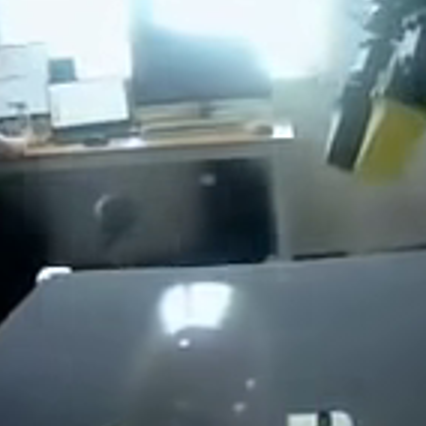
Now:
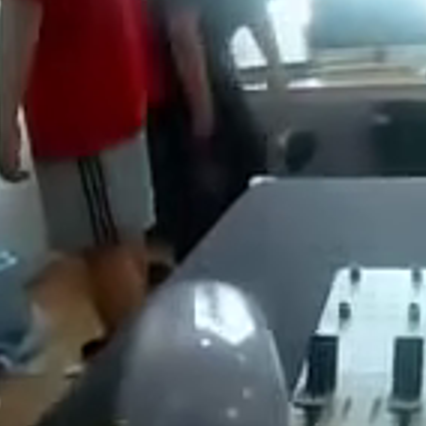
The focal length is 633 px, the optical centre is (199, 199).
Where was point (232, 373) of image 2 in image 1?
on the gripper
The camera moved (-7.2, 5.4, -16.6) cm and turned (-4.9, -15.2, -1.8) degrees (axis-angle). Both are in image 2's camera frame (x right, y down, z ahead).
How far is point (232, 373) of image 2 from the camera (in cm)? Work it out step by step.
Match in image 1: it moves with the camera, so can't triangulate
Depth by eye ≈ 8.8 cm
